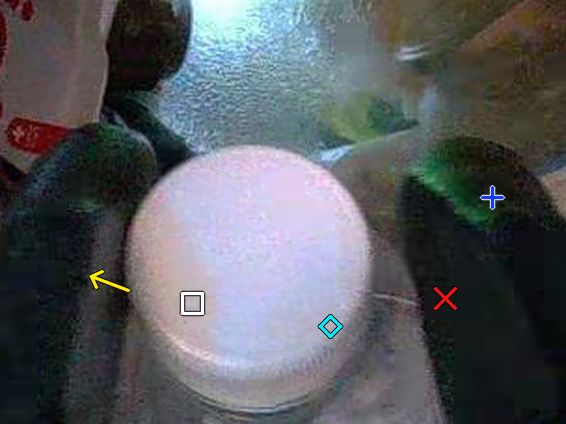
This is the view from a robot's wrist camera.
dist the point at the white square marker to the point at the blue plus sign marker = 35 millimeters
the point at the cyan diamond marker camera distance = 85 millimeters
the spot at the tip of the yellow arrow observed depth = 75 millimeters
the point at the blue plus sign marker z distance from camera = 88 millimeters
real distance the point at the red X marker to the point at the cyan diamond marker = 13 millimeters
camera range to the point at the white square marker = 85 millimeters
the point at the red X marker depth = 87 millimeters
